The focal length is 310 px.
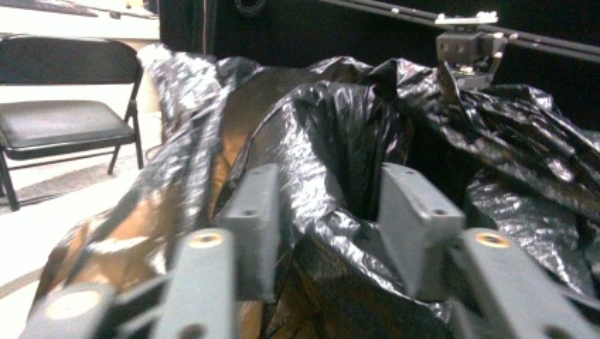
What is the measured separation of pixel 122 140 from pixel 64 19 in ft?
1.996

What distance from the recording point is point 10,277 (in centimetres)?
34.4

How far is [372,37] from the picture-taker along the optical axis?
4.045 feet

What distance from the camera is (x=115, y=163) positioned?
1.628 meters

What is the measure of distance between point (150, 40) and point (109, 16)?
0.208 m

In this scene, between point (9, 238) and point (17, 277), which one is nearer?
point (17, 277)

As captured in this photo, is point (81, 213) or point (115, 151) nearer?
point (81, 213)

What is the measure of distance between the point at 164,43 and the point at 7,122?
26.21 inches

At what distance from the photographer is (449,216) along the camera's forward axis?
0.235 feet

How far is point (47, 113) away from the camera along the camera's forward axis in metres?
1.188

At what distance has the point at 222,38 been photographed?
1632 mm

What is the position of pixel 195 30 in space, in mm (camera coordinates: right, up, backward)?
(-507, 675, -1480)

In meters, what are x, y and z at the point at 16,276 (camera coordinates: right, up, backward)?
(-0.323, -0.121, -0.347)

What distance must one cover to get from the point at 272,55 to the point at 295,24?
0.618 ft

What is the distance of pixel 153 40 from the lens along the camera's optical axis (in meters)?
1.672

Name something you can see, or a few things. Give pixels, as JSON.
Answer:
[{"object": "bag", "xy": [340, 175]}]

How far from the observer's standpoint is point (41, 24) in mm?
1245

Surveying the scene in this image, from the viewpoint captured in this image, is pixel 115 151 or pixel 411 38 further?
pixel 115 151
